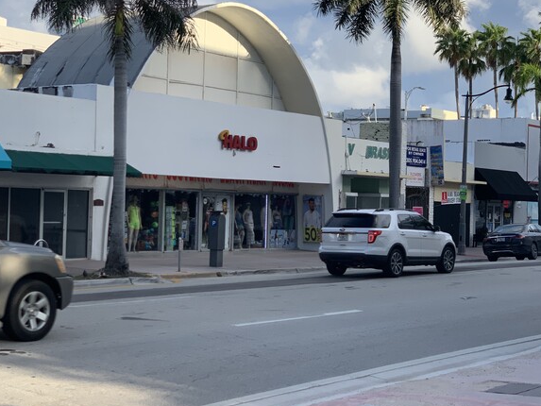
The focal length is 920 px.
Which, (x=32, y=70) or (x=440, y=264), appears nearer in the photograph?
(x=440, y=264)

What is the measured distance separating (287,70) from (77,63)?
28.6 ft

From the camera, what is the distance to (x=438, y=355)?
1191cm

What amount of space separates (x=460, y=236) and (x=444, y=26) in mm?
9890

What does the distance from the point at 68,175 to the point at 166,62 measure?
710cm

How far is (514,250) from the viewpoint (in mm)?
35753

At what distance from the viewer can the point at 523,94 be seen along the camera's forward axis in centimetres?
4722

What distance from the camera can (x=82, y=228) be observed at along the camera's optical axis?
2776cm

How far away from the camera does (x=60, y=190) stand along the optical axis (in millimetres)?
27006

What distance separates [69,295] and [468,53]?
1859 inches

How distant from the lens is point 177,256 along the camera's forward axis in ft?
101

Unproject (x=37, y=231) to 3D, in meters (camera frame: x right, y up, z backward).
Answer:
(-6.67, -0.82, -26.47)

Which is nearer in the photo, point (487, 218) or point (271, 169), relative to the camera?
point (271, 169)

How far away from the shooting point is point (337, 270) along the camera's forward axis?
82.3ft

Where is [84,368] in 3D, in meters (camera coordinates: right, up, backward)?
(-2.05, -1.83, -10.23)

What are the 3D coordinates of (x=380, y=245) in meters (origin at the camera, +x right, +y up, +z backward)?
(2.87, -1.09, -23.74)

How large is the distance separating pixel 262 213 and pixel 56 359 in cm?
2523

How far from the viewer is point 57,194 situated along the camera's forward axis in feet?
88.5

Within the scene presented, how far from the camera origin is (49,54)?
33.4 meters

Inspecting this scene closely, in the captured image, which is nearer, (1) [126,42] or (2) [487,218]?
(1) [126,42]

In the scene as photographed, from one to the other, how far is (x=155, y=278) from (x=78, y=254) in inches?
225

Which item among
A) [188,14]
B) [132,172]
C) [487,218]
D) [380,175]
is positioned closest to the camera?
[188,14]

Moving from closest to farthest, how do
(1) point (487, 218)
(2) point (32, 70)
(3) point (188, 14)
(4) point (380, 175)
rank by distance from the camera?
1. (3) point (188, 14)
2. (2) point (32, 70)
3. (4) point (380, 175)
4. (1) point (487, 218)
